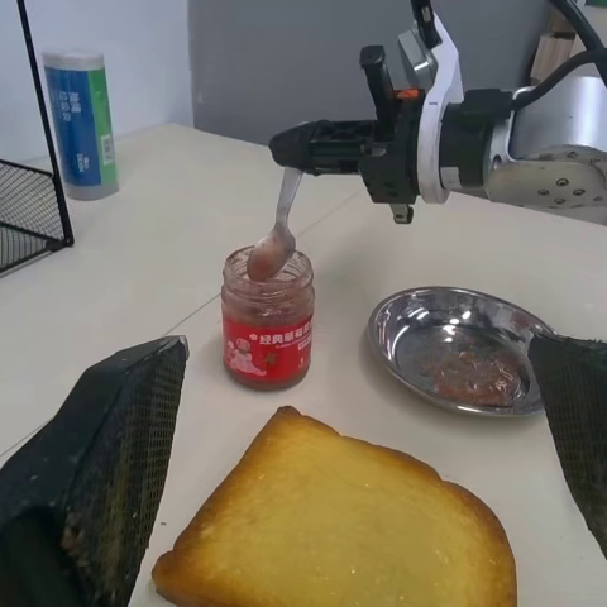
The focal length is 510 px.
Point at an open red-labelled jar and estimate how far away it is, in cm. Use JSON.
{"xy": [267, 316], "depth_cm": 29.0}
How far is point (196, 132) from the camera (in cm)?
83.6
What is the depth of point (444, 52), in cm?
27.6
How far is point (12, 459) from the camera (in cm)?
6.1
